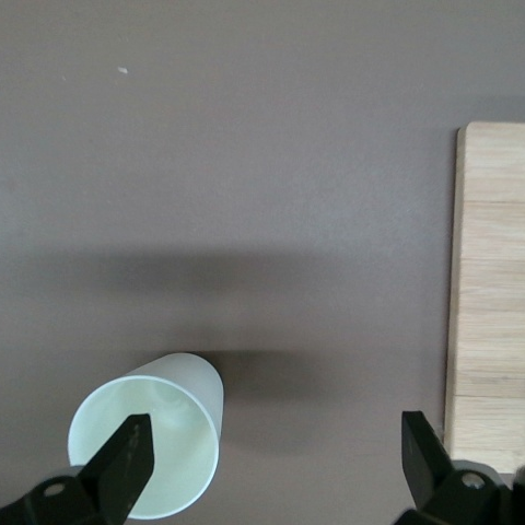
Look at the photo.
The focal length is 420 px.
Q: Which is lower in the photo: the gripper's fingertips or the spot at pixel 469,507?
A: In the photo, the spot at pixel 469,507 appears lower than the gripper's fingertips.
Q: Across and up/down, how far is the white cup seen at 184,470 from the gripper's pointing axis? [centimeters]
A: It's 5.7 centimeters left and 6.7 centimeters down in the gripper's frame.
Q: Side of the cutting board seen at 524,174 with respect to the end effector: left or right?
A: Right, as far as I can tell.
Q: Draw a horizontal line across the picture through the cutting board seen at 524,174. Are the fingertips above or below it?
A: The fingertips appear below the cutting board seen at 524,174 in the picture.
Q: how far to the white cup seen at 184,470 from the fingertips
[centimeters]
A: Estimated at 11.2 centimeters.
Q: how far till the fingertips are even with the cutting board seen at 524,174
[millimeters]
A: Estimated 126 millimeters.
